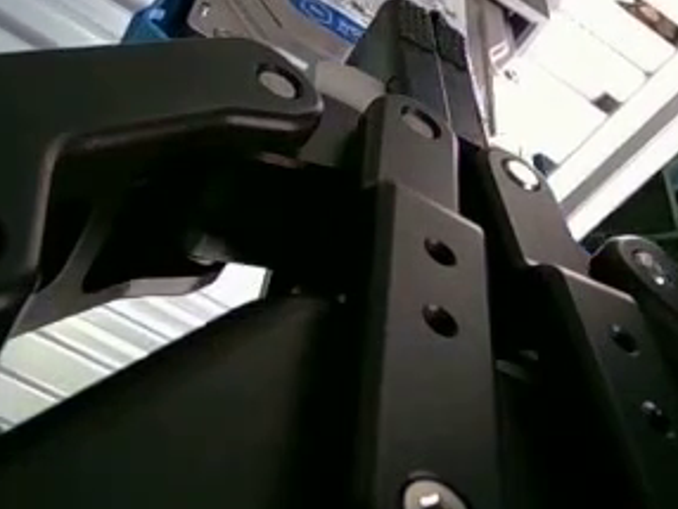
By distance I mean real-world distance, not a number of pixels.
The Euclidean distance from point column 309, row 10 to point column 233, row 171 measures 14.0 centimeters.
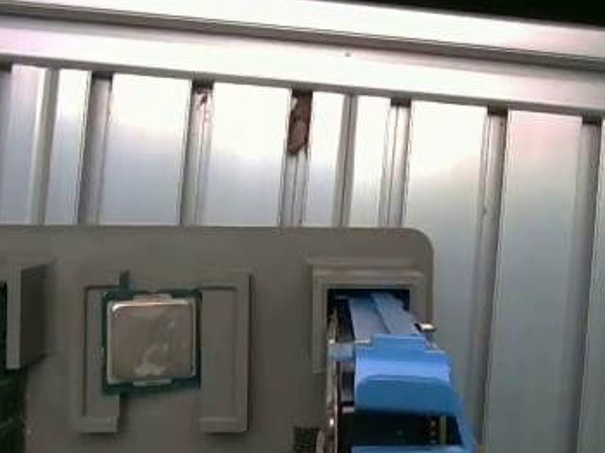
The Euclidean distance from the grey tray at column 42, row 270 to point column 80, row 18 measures 10.0 centimeters.
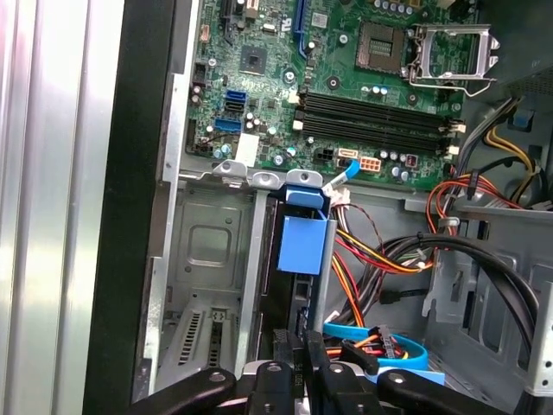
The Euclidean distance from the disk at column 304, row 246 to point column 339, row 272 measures 10.3 centimeters.
